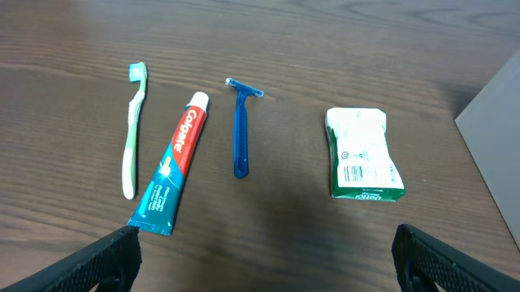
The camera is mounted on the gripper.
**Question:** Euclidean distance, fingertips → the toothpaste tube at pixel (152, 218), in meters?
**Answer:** 0.14

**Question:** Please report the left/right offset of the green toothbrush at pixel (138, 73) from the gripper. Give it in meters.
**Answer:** 0.15 to the left

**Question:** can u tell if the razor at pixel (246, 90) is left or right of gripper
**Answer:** left

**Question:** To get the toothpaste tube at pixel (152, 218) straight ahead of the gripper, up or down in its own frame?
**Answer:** down

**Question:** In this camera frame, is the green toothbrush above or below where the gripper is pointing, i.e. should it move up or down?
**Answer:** up

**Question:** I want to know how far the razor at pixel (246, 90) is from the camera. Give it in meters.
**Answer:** 0.30

